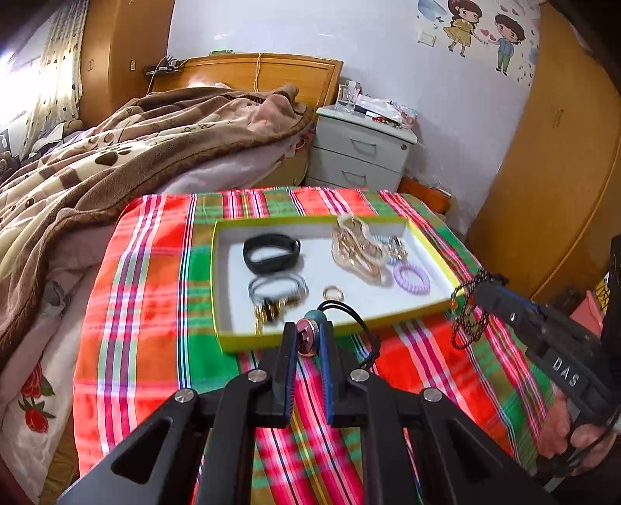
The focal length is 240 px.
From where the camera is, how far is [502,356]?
225 millimetres

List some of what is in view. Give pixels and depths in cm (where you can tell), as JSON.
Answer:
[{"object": "brown blanket", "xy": [97, 163]}, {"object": "plaid cloth", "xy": [155, 310], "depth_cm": 19.9}, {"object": "shallow yellow-rimmed tray", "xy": [221, 295]}, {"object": "purple coil tie", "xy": [411, 274]}, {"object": "black cord", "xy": [308, 336]}, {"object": "wooden wardrobe", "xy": [562, 155]}]

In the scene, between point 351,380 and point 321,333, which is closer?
point 351,380

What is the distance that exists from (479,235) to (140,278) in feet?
5.14

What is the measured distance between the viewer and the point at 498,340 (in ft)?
0.80

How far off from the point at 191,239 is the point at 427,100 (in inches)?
54.11

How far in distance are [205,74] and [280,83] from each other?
1.930 feet

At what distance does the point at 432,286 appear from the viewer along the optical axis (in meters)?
0.29

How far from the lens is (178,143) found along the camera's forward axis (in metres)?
0.46

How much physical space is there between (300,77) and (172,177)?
1044mm

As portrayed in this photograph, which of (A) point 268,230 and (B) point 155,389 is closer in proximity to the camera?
(B) point 155,389

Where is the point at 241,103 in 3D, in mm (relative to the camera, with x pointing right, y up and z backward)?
(-290, 730, -857)

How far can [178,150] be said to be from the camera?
456 millimetres

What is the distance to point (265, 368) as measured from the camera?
85mm

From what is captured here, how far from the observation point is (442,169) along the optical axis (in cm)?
115.0

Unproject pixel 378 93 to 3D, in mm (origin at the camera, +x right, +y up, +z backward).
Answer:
(396, 962, -1028)

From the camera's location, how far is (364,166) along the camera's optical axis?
0.88m

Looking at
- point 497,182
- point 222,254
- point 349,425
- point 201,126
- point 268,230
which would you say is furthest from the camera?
point 497,182
